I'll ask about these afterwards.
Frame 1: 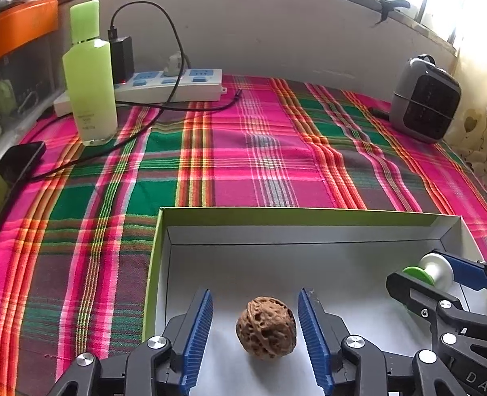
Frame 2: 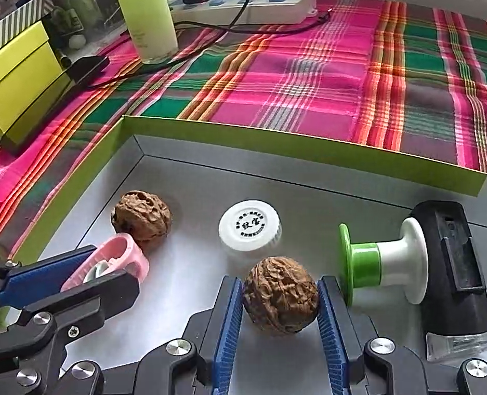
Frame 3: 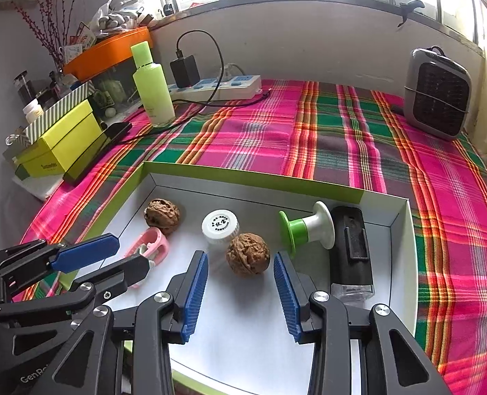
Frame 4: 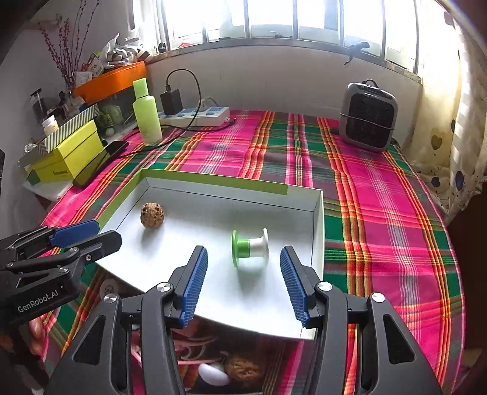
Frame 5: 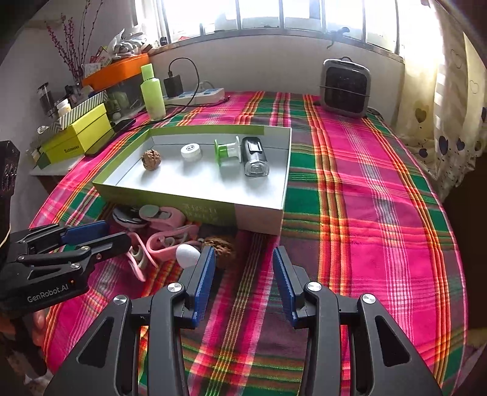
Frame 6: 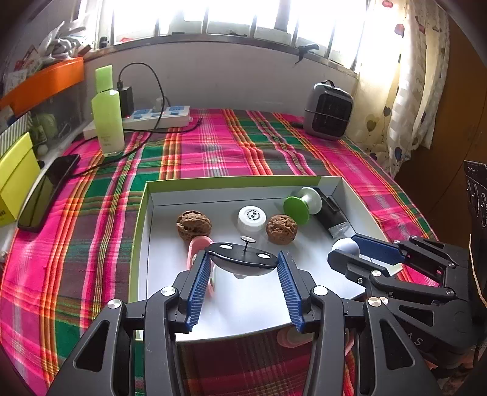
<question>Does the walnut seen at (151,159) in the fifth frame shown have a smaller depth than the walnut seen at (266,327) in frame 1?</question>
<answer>No.</answer>
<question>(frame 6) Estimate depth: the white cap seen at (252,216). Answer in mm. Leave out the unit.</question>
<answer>179</answer>
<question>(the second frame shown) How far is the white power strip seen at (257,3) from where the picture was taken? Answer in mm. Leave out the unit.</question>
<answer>318</answer>
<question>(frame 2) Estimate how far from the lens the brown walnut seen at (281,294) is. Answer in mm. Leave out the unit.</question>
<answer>105</answer>
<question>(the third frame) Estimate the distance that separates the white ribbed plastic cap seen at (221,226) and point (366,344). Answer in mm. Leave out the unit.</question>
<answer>118</answer>
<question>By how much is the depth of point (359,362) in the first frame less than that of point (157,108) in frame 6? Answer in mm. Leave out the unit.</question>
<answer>278</answer>
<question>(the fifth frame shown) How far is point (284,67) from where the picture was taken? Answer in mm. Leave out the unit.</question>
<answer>482</answer>
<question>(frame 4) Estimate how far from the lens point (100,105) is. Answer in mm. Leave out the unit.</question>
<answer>398</answer>
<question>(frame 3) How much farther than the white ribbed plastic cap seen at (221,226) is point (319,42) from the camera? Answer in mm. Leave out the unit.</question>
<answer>222</answer>
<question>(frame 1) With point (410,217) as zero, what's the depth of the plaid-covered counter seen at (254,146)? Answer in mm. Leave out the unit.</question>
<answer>85</answer>
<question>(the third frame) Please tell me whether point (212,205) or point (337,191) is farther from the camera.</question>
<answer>point (212,205)</answer>
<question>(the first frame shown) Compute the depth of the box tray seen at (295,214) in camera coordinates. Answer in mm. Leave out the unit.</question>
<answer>142</answer>
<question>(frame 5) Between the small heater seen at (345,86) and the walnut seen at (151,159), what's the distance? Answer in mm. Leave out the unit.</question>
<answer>405</answer>
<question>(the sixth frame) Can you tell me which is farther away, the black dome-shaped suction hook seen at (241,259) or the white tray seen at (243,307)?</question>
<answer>white tray</answer>
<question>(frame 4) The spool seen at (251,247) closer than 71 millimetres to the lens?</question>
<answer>No.</answer>
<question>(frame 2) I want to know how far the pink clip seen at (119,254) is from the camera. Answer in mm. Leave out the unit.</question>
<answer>145</answer>
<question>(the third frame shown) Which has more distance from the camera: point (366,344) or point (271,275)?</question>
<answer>point (271,275)</answer>
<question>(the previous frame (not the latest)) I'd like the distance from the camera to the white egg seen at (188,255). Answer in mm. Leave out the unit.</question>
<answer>135</answer>
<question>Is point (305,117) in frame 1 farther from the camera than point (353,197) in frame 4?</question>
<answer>Yes.</answer>
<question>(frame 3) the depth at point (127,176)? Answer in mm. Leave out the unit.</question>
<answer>248</answer>
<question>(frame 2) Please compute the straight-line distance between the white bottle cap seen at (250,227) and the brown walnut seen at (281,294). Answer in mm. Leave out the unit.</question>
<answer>37</answer>
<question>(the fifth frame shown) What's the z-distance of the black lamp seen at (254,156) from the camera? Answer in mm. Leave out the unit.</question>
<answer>211</answer>
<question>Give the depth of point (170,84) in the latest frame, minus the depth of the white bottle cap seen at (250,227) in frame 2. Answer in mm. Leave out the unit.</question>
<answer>291</answer>
